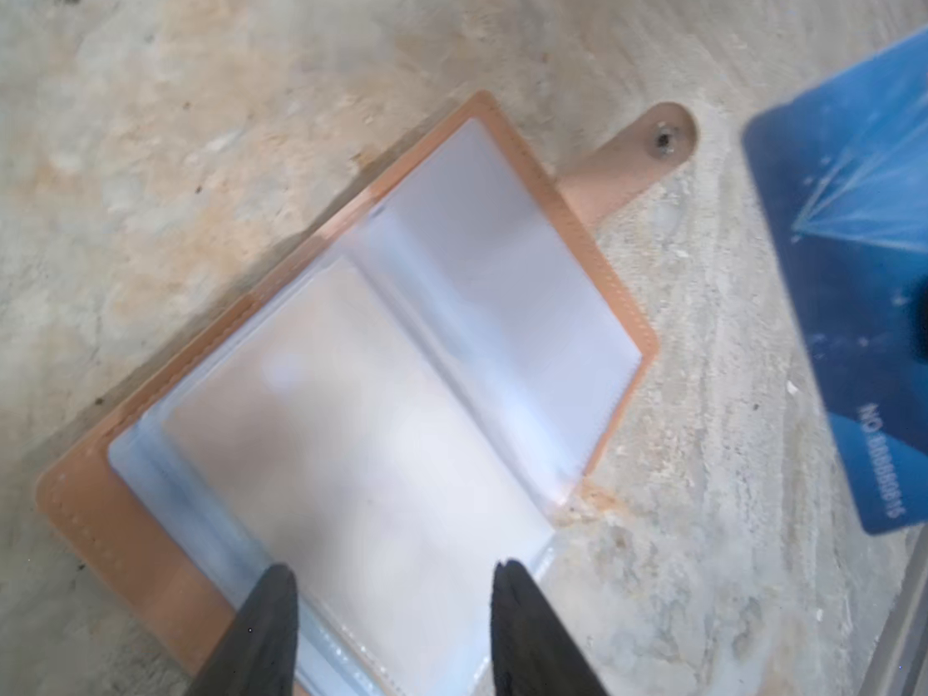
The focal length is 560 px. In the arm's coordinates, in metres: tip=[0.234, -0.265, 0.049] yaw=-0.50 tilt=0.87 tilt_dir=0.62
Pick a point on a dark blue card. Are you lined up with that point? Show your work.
Dark blue card: pixel (917, 225)
Going straight down, the gripper lands at: (313, 561)
Error right in the picture ≈ 0.058 m
Error up in the picture ≈ 0.051 m
Picture right, in the arm's axes = (cos(yaw), sin(yaw)) = (cos(-0.50), sin(-0.50)) = (0.878, -0.479)
Picture up, in the arm's axes = (-sin(yaw), cos(yaw)) = (0.479, 0.878)
Move = error right × picture right + error up × picture up = 0.058 × (0.878, -0.479) + 0.051 × (0.479, 0.878) = (0.075, 0.017) m
Goal = tip + move = (0.234, -0.265) + (0.075, 0.017) = (0.309, -0.248) m
Distance to move = √(0.075² + 0.017²) = 0.077 m
Lined up (within 0.02 m)? 0.077 ≥ 0.02, so no
